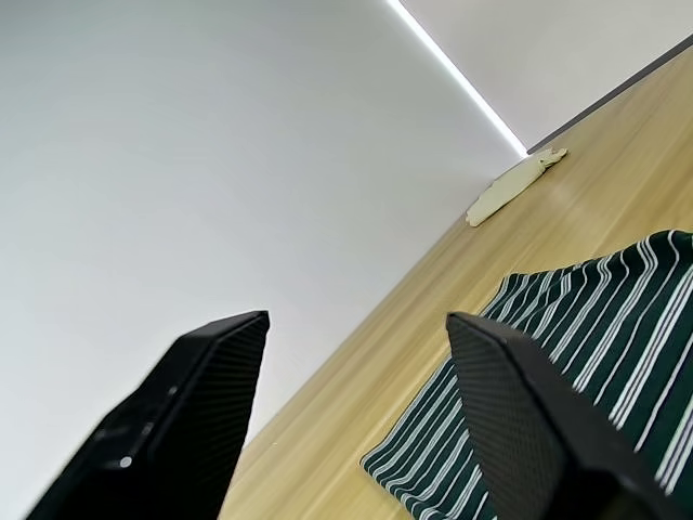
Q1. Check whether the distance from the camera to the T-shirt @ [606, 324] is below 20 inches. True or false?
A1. true

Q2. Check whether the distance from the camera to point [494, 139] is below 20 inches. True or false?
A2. false

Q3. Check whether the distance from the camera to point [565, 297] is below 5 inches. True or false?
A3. false

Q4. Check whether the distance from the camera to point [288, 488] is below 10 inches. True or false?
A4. false

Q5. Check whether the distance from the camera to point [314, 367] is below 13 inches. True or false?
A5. false

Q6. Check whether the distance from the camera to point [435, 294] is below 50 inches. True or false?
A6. true

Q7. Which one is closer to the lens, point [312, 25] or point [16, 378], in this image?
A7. point [16, 378]

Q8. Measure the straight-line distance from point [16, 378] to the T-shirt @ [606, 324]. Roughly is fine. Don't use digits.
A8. thirty-two inches

